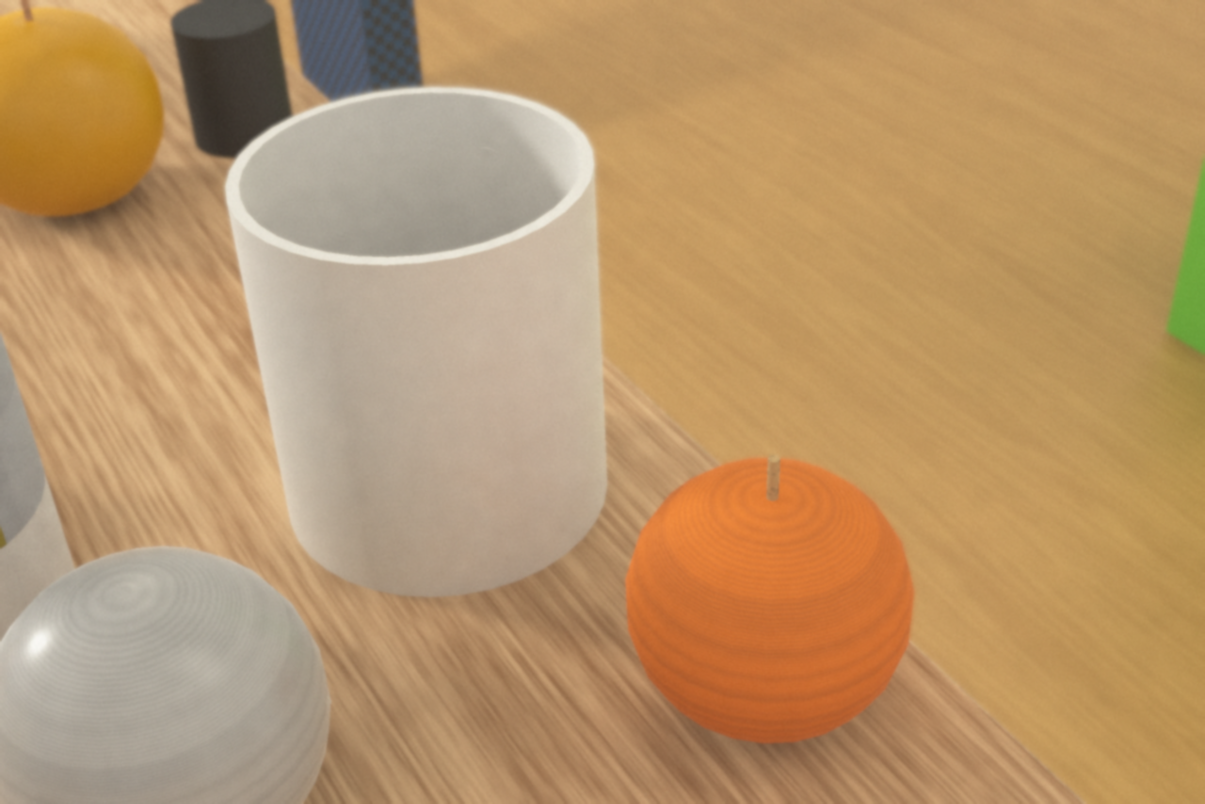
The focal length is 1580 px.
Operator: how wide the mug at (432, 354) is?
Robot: 0.08m
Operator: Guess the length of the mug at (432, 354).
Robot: 0.13m
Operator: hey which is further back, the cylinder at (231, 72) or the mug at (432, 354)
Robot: the cylinder
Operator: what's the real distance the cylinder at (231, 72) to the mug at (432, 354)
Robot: 0.25m
